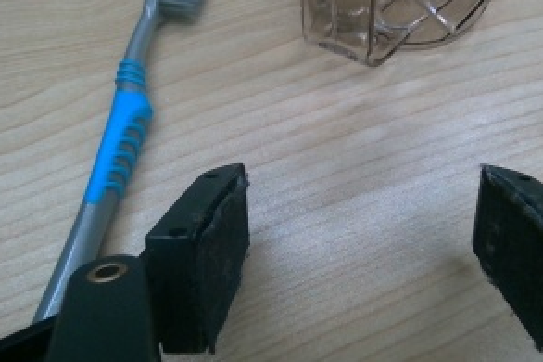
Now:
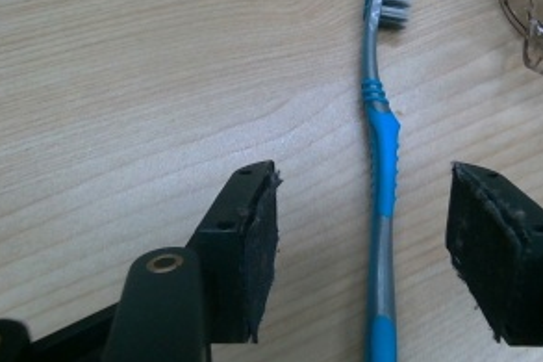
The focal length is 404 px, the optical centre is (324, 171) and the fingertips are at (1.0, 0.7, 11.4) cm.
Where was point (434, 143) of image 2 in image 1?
[202, 131]
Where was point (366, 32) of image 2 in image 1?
[141, 18]
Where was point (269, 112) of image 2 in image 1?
[16, 101]
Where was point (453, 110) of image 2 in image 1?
[234, 97]
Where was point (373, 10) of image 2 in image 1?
out of view
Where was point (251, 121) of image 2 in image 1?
out of view
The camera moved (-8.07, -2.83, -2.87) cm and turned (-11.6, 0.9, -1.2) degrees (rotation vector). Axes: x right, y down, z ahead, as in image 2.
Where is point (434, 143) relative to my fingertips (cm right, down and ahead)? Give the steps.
Match in image 1: (202, 131)
Lens distortion: small
Without the rotation = (202, 131) rotated by (11.6, -0.9, 1.2) degrees = (191, 42)
Disparity in x = 191 - 434 = -243 px
Pixels from centre = 191 - 324 = -133 px
Depth = (focal length * move right - pixels from centre * move ahead) / disparity = (404 * (-8.07) - (-133) * (-2.87)) / (-243) = (-3260.28 - 381.71) / (-243) = -3641.99 / (-243) = 15.0 cm
Right of the camera = (x - centre x) * depth / focal length = (434 - 324) * 15.0 / 404 = 4.1 cm
Down from the camera = (y - centre y) * depth / focal length = (143 - 171) * 15.0 / 404 = -1.0 cm
From the fingertips = (right, down, depth) - fingertips = (4.1, -1.0, 15.0) - (1.0, 0.7, 11.4) = (3.1, -1.7, 3.6) cm
Between the fingers? no
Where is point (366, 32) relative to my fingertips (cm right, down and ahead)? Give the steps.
Match in image 1: (141, 18)
Lens distortion: small
Without the rotation = (141, 18) rotated by (11.6, -0.9, 1.2) degrees = (117, -91)
Disparity in x = 117 - 366 = -249 px
Pixels from centre = 117 - 324 = -207 px
Depth = (focal length * move right - pixels from centre * move ahead) / disparity = (404 * (-8.07) - (-207) * (-2.87)) / (-249) = (-3260.28 - 594.09) / (-249) = -3854.37 / (-249) = 15.5 cm
Right of the camera = (x - centre x) * depth / focal length = (366 - 324) * 15.5 / 404 = 1.6 cm
Down from the camera = (y - centre y) * depth / focal length = (32 - 171) * 15.5 / 404 = -5.3 cm
From the fingertips = (right, down, depth) - fingertips = (1.6, -5.3, 15.5) - (1.0, 0.7, 11.4) = (0.6, -6.0, 4.1) cm
Between the fingers? no
